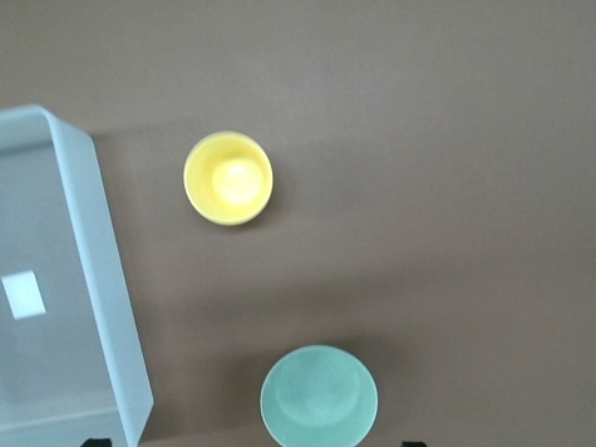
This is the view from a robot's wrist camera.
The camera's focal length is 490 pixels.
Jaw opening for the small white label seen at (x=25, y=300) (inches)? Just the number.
1.5
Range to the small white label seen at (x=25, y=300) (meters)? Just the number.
0.513
